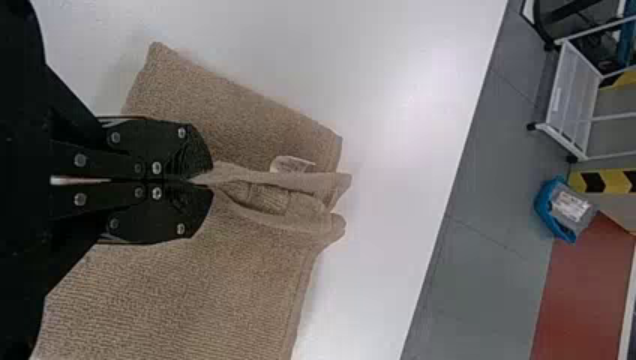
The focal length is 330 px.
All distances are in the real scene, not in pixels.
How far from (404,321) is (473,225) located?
1.313 m

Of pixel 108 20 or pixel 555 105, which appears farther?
pixel 555 105

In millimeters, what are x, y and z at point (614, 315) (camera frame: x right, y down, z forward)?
(1820, 858, 2024)

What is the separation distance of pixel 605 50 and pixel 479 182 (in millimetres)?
1444

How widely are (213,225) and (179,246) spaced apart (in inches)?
1.10

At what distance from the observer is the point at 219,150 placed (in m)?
0.256

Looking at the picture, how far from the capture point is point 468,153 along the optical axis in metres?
1.502

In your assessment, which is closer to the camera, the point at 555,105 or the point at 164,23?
the point at 164,23

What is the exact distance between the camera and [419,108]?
360mm

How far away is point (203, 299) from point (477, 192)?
1514 millimetres

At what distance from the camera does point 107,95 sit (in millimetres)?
235

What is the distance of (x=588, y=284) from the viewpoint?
1.915m

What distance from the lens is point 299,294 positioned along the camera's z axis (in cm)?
27.5

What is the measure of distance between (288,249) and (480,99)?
157.2cm

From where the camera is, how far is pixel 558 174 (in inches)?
71.49

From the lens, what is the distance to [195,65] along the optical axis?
253mm

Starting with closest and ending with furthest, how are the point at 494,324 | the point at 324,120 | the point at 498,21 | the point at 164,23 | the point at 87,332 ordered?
1. the point at 87,332
2. the point at 164,23
3. the point at 324,120
4. the point at 498,21
5. the point at 494,324

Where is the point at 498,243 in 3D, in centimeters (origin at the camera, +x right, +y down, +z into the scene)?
(85.2, 31.6, 157.0)

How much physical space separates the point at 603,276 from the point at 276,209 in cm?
254.5

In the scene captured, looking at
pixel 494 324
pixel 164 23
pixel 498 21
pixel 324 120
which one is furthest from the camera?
pixel 494 324

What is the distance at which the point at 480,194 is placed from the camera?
152.5 cm

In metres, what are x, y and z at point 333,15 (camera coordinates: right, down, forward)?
(0.011, -0.161, 0.320)
